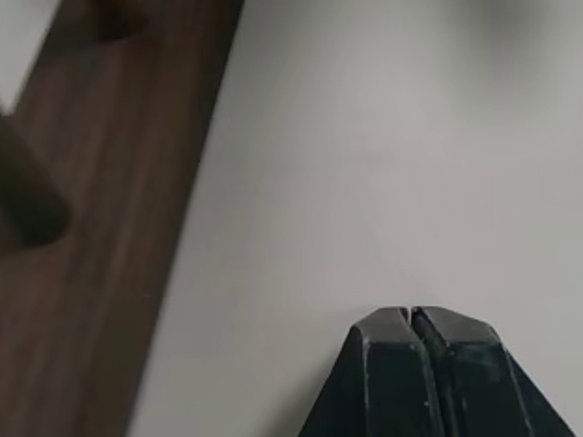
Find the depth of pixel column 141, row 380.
About 0.105 m.
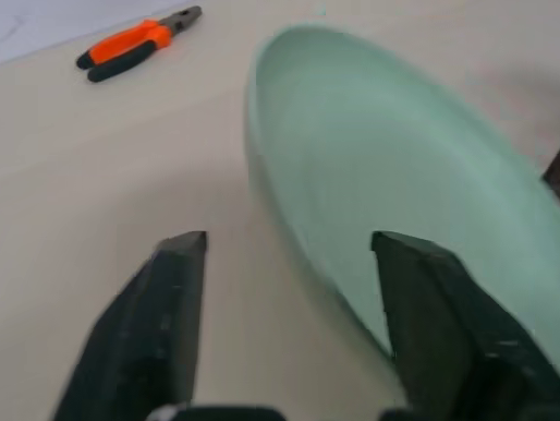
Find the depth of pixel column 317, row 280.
About 0.107 m.
